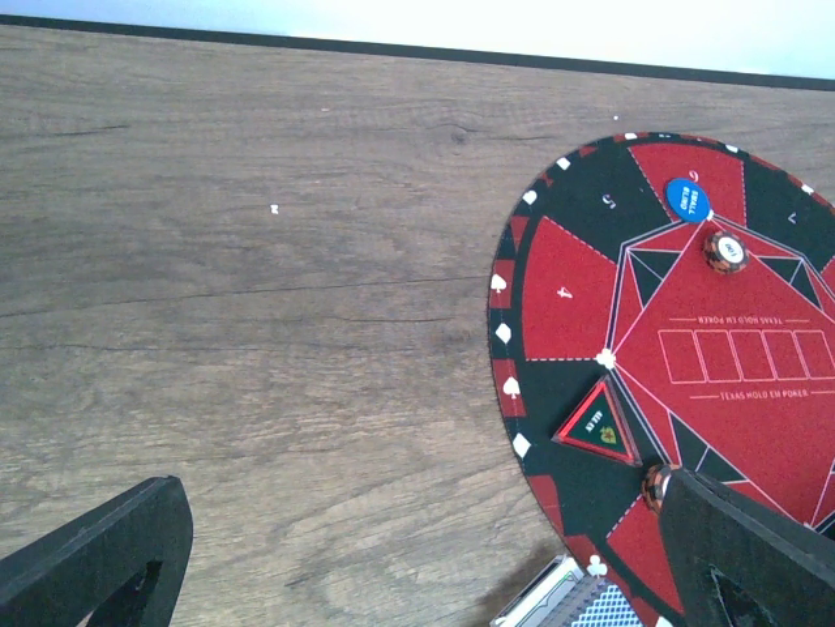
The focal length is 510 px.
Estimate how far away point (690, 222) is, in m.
0.485
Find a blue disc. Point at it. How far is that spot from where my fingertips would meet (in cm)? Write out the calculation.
Where the fingertips would meet: pixel (426, 504), depth: about 9.5 cm
Blue disc: pixel (688, 199), depth: about 49.3 cm
Forward = object depth - fingertip depth = 49.3 - 9.5 = 39.8 cm
Right of the fingertips: about 25.8 cm
Down from the fingertips: about -15.0 cm
Total distance = sqrt(forward^2 + right^2 + down^2) = sqrt(39.8^2 + 25.8^2 + (-15.0)^2) = 49.7 cm
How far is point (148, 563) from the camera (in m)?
0.081
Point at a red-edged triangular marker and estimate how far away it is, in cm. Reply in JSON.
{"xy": [595, 427], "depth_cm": 37.8}
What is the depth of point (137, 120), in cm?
38.2
